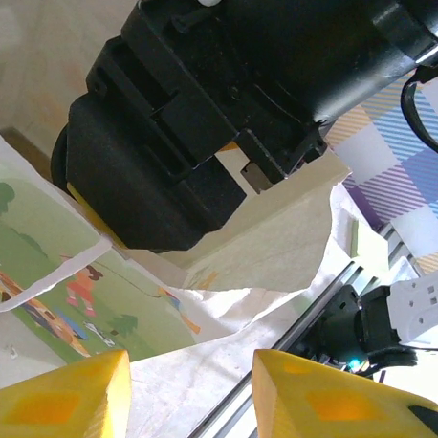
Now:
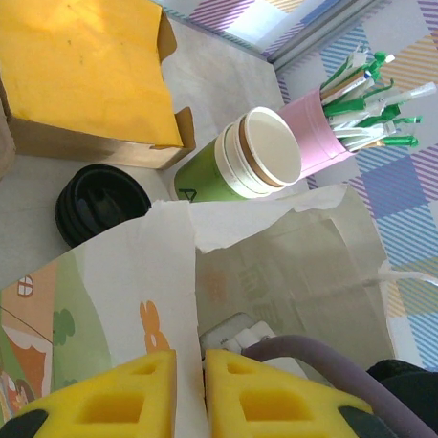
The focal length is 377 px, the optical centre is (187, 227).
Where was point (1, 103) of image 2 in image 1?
out of view
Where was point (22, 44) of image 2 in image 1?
out of view
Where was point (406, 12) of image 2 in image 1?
out of view
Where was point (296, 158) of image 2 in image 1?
out of view
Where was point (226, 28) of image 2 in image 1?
out of view
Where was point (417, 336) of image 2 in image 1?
[386, 136]
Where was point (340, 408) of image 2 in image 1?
on the gripper
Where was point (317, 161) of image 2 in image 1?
out of view
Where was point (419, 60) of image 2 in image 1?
out of view
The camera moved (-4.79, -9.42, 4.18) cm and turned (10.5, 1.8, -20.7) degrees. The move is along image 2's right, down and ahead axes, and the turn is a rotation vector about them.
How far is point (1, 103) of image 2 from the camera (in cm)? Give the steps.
In image 1: out of view, so can't triangulate
Depth ≈ 29.7 cm
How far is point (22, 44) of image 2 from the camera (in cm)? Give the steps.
In image 1: out of view, so can't triangulate
Depth ≈ 35.1 cm
